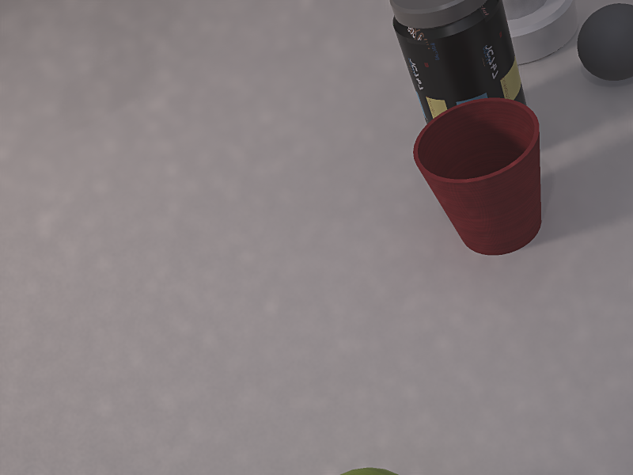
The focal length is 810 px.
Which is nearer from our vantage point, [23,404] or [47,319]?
[23,404]

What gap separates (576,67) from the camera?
2.137 feet

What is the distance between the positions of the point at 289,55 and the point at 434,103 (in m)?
0.30

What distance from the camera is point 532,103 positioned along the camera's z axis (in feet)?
2.10

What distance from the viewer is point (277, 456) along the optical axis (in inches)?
19.55

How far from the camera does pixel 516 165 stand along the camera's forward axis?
482 millimetres

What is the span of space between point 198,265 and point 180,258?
0.076 feet

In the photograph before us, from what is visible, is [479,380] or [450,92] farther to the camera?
[450,92]

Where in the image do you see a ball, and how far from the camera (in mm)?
[608, 42], 586 mm

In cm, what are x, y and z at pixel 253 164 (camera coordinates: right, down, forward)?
(-5.6, -6.5, 72.0)

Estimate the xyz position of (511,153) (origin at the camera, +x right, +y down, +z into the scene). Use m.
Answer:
(0.132, -0.057, 0.548)

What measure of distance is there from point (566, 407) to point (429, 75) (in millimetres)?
238

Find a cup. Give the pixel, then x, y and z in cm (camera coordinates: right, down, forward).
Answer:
(480,150), at (11.3, -6.0, 55.6)

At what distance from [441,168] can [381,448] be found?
0.19 meters

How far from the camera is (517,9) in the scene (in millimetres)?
660

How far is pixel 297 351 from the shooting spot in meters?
0.55

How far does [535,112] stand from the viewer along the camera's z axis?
2.073ft

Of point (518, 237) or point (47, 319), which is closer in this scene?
point (518, 237)

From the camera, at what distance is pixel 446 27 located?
1.721 ft
